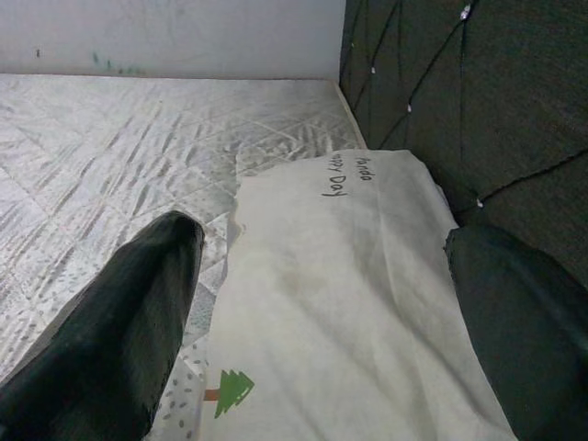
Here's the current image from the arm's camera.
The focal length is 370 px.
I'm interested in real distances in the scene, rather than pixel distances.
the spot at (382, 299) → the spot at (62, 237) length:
56 cm
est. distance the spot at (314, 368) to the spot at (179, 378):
23 cm
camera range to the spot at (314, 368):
30 cm
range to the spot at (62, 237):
64 cm
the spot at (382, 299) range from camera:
33 cm
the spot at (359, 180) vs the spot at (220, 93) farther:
the spot at (220, 93)
